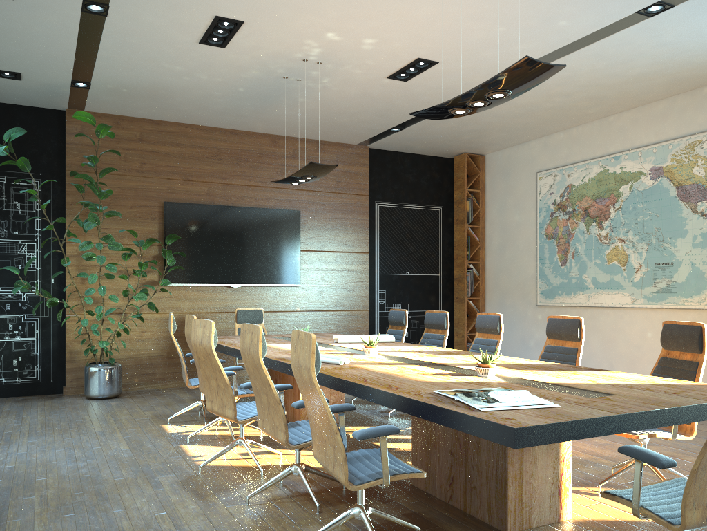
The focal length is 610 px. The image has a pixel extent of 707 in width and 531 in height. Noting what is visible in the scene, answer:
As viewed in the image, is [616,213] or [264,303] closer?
[616,213]

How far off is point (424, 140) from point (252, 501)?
7.07 meters

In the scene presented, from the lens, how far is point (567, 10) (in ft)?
17.1

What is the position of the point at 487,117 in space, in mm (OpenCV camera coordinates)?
(1821, -2404, 8338)

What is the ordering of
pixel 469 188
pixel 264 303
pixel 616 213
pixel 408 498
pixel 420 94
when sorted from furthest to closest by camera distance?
pixel 469 188 → pixel 264 303 → pixel 616 213 → pixel 420 94 → pixel 408 498

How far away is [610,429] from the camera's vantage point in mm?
2578

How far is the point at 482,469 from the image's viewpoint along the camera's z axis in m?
3.52

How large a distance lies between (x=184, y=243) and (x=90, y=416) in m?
2.89

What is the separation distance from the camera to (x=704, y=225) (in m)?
7.07

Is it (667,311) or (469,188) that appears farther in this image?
(469,188)

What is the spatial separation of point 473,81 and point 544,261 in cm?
344

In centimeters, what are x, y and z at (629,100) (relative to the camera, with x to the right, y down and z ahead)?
(344, -240, 762)

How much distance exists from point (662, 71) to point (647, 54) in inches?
23.7

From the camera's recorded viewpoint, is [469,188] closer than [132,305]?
No

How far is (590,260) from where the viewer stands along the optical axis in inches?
337

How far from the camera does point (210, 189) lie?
28.9 feet

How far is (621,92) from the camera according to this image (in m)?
7.30

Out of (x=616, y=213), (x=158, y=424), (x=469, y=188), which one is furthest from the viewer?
(x=469, y=188)

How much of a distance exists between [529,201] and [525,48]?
391 centimetres

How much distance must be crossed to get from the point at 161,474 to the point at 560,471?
2756 mm

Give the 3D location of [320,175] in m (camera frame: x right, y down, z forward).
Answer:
(-0.35, -1.23, 6.37)

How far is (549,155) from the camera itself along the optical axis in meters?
9.27

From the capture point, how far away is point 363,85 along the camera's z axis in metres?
7.06
